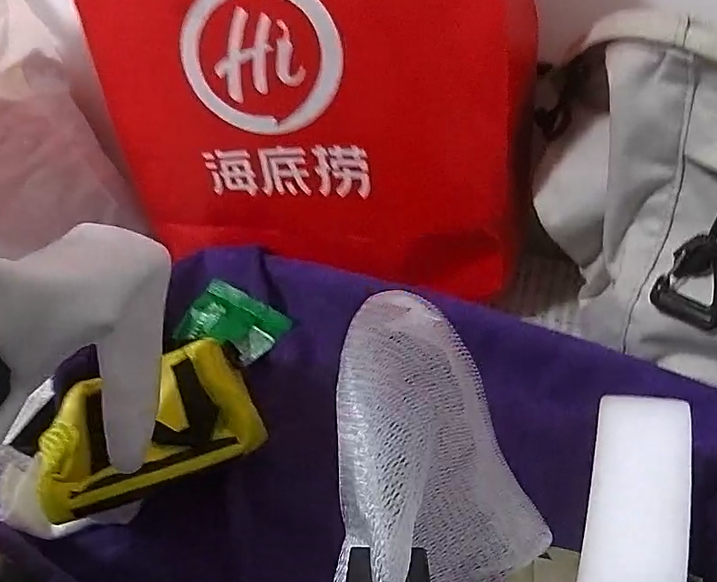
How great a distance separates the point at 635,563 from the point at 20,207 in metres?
0.359

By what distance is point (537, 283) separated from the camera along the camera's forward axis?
13.01 inches

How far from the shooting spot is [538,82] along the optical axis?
0.957 ft

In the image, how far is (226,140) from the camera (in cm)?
27.9

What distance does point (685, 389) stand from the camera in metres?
0.209

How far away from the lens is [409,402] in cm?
12.7

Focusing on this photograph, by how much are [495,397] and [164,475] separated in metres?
0.153

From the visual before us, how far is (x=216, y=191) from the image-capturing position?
30.4cm

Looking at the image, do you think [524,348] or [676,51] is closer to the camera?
[676,51]

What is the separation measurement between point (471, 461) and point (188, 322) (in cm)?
20.8

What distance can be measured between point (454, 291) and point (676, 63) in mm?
165

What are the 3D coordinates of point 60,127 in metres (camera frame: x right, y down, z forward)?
(-0.193, -0.119, 0.313)

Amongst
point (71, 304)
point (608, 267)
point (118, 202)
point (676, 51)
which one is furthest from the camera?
point (118, 202)

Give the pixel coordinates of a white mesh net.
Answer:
(421, 443)

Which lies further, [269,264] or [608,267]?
[269,264]

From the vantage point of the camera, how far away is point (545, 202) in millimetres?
257

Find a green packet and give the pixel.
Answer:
(234,318)

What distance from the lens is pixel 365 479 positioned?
0.112 metres

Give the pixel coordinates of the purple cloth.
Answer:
(216,567)

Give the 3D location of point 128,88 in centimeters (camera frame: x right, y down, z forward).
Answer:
(-12.8, -12.1, 27.8)

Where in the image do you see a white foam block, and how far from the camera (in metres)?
(638, 531), 0.116 metres
